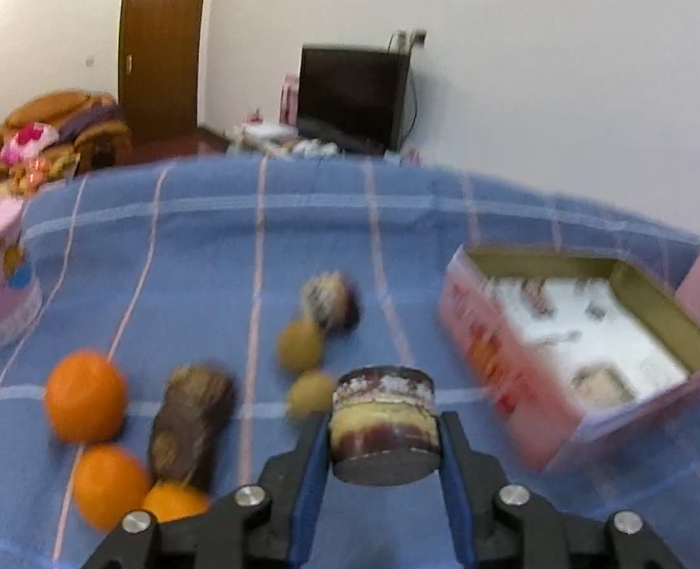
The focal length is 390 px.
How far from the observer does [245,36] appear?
2.677 m

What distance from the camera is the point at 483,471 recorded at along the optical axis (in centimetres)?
8.2

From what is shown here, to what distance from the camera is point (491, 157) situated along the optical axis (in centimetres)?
131.5

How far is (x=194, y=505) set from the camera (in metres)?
0.115

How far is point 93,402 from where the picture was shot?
145 mm

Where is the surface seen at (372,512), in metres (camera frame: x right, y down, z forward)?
(0.008, 0.097, 0.143)

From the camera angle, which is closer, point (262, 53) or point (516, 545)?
point (516, 545)

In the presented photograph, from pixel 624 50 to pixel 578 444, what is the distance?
124.5 centimetres

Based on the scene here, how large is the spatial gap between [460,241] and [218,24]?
405.4 centimetres

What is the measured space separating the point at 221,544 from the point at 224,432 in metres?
0.119

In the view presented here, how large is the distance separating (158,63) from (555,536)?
446.5cm

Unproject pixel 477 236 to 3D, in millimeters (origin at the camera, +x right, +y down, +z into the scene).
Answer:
(108, -43, 317)

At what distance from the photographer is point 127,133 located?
2.553m

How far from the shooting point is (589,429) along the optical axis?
13.3cm

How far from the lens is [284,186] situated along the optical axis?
30.8 cm

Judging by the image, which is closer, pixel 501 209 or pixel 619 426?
pixel 619 426

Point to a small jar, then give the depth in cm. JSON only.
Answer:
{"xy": [382, 425], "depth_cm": 9.4}

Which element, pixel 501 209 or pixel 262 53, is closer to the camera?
pixel 501 209
